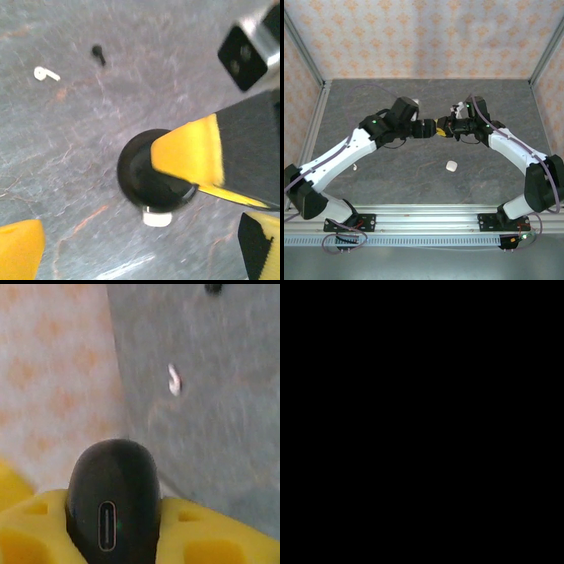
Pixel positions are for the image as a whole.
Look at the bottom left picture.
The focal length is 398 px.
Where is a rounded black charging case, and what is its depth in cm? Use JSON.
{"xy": [112, 511], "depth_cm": 7.7}
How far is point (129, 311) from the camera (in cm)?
59.0
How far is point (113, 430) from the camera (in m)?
0.81
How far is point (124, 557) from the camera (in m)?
0.07
